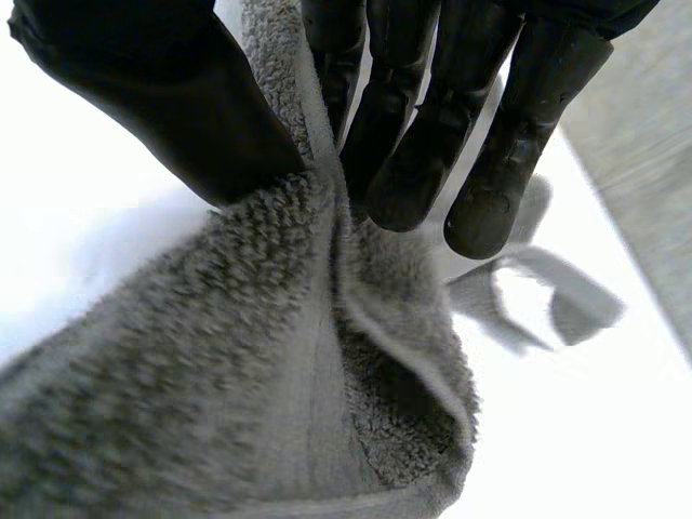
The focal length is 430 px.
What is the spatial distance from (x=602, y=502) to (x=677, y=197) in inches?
15.25

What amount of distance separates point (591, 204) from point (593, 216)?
22 millimetres

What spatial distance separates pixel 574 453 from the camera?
0.367 metres

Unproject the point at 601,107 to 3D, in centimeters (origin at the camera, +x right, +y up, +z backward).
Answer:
(36.9, 21.1, -60.0)

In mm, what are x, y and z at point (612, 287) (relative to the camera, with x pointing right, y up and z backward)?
(328, -38, -512)

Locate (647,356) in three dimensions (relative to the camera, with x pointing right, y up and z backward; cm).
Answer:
(34.5, -11.4, -47.8)

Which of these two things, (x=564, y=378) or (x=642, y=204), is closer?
(x=564, y=378)

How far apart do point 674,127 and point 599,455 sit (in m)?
0.422

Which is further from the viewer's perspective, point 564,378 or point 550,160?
point 550,160

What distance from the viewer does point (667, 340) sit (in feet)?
1.681

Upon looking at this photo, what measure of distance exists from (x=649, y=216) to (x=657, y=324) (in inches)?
5.53

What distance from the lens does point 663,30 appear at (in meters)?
0.549

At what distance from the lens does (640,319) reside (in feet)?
1.662

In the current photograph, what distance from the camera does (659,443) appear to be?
41.8 centimetres

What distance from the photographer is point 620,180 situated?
0.579 m

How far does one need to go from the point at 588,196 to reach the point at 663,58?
0.192 m

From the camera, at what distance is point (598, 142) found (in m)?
0.602

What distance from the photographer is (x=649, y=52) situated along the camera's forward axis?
1.835ft

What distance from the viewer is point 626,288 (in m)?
0.524

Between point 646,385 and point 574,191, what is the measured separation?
25.7 cm
